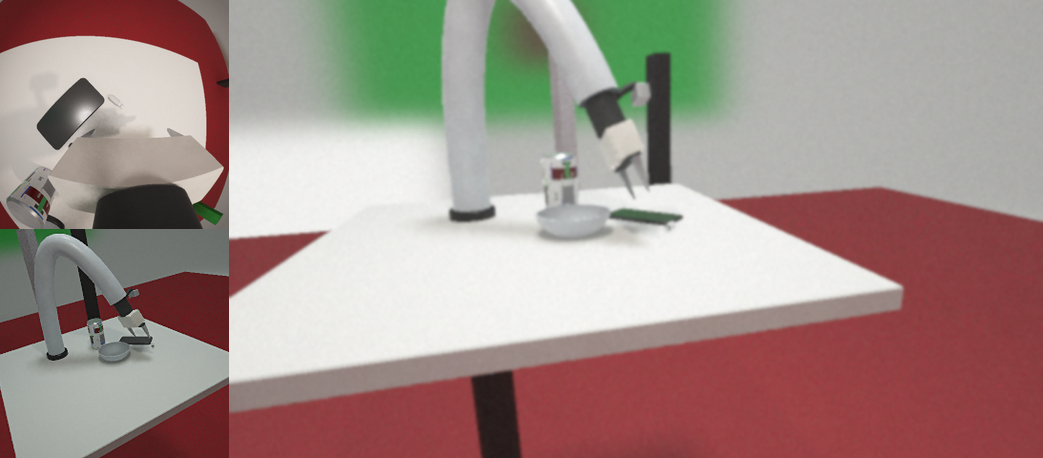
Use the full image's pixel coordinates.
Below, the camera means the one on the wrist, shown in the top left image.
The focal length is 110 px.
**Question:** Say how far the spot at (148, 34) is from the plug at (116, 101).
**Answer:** 1.800 m

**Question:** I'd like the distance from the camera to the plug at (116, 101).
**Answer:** 0.205 m

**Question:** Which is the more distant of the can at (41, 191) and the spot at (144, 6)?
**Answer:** the spot at (144, 6)

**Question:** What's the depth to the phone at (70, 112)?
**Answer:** 0.190 m

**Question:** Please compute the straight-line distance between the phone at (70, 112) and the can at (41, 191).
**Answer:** 0.150 m

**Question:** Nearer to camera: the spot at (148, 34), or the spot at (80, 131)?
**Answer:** the spot at (80, 131)

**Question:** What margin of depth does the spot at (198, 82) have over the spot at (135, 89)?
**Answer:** 0.050 m

